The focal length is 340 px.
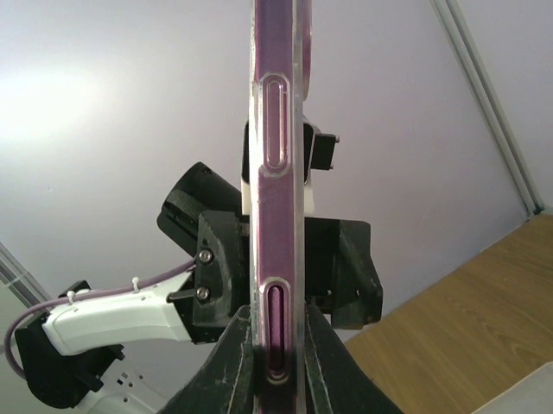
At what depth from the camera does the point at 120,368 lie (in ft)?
1.418

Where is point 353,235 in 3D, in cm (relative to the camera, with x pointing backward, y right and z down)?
(-19.2, 4.3, 1.6)

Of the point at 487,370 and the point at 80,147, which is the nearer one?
the point at 487,370

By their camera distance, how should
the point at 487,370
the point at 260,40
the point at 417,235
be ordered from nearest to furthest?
the point at 260,40 → the point at 487,370 → the point at 417,235

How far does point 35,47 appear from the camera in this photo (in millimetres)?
614

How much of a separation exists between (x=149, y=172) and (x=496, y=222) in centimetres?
78.9

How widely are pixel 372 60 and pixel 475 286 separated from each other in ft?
1.630

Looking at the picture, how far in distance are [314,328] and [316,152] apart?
0.155 meters

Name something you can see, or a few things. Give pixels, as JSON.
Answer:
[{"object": "clear case", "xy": [278, 172]}]

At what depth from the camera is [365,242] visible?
18.6cm

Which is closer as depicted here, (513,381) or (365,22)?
(513,381)

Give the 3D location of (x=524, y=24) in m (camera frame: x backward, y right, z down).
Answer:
(-0.557, 0.411, -0.306)

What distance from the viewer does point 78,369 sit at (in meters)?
0.389

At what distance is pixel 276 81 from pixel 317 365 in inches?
2.36

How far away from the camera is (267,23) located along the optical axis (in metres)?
0.077

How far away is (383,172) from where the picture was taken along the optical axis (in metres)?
0.736

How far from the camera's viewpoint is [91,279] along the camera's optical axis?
70.7cm

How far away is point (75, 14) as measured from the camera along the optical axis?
24.09 inches
